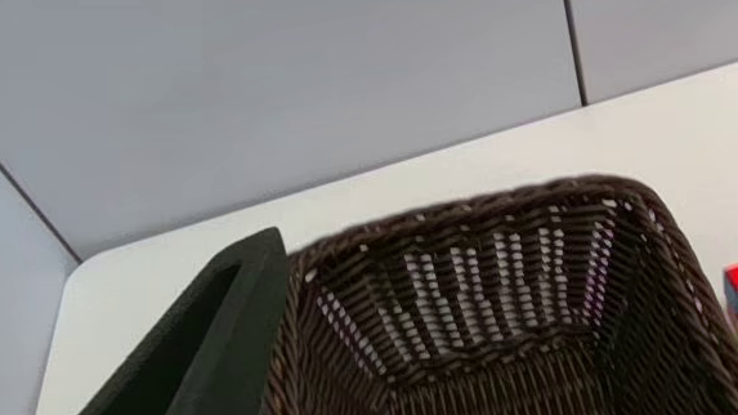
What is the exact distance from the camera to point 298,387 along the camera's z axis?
37.3 centimetres

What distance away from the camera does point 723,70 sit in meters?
0.616

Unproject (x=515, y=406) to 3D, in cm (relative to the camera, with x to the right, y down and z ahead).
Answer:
(7.8, 10.7, 43.4)

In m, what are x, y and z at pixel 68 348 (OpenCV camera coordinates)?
(-0.196, 0.097, 0.601)

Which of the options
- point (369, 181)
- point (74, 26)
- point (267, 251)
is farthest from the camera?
point (369, 181)

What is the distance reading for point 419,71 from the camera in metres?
0.600

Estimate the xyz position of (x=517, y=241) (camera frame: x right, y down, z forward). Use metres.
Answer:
(0.079, 0.018, 0.435)

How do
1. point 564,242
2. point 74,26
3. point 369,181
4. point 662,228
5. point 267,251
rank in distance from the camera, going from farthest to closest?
1. point 369,181
2. point 74,26
3. point 564,242
4. point 662,228
5. point 267,251

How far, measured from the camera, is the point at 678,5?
0.581 m

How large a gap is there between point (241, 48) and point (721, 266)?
337 mm

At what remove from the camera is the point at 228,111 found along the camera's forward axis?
60.8cm

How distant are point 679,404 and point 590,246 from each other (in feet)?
0.379

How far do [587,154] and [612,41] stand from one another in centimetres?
8.4

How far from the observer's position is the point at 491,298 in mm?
453

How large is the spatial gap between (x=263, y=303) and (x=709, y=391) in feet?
0.824

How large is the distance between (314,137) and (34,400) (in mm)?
252

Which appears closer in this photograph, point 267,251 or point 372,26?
point 267,251

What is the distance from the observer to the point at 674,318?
13.65 inches

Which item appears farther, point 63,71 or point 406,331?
point 63,71

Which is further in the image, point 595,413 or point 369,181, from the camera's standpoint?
point 369,181

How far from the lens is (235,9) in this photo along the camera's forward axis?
0.563m

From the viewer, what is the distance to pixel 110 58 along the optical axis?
1.896 feet
